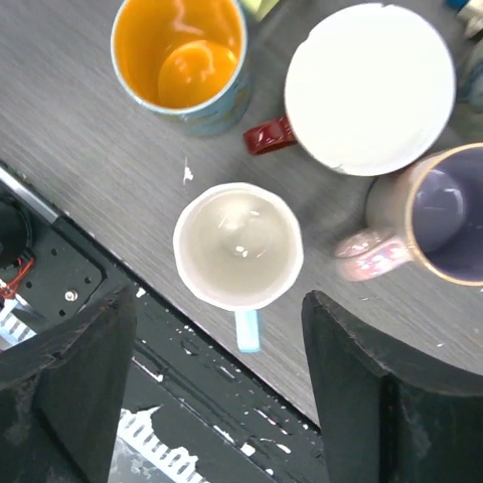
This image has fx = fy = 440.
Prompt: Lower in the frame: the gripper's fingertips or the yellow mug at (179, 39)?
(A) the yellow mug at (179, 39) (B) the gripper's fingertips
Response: B

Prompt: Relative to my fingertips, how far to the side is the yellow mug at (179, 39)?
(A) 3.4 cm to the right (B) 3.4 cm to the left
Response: B

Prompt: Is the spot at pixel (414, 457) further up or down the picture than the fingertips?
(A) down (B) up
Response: A

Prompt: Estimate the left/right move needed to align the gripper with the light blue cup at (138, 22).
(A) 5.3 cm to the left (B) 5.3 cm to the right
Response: A

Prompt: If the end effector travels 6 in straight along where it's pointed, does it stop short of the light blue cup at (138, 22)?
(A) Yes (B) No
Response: A

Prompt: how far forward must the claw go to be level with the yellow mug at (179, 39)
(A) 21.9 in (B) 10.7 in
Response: B

